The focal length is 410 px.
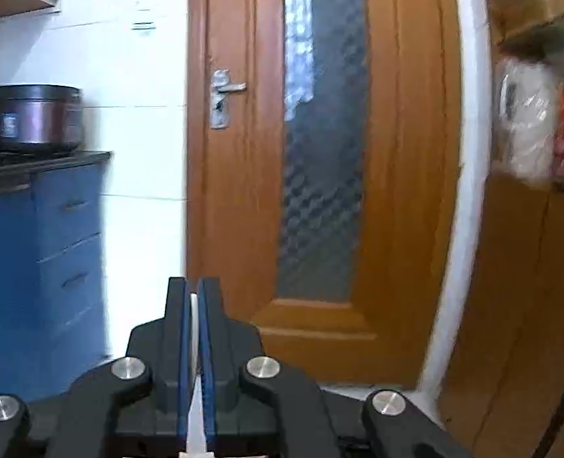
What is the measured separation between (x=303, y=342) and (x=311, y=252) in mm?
319

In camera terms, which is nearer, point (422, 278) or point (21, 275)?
point (21, 275)

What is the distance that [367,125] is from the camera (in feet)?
3.96

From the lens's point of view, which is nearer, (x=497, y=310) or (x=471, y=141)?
(x=497, y=310)

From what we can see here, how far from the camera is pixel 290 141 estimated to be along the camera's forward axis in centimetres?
122.8

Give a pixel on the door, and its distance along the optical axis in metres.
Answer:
[322, 97], 1.196 metres

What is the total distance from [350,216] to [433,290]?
0.39 metres

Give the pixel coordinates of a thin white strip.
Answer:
[195, 328]

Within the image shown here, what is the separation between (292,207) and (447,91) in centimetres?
62.0

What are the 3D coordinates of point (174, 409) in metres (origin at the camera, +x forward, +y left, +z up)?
(0.073, 0.019, -0.036)

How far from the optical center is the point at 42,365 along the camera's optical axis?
96.2 centimetres

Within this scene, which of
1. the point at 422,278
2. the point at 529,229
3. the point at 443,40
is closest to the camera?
the point at 529,229

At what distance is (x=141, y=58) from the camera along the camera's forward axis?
1174mm

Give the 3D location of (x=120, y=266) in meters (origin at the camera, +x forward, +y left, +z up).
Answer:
(1.342, 0.556, -0.140)

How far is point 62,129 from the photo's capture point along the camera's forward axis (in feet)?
3.27

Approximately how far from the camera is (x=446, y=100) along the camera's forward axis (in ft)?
3.84

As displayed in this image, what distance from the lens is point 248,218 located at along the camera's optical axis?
128.4cm

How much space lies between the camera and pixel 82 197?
112.7 centimetres

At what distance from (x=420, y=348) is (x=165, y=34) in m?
1.36
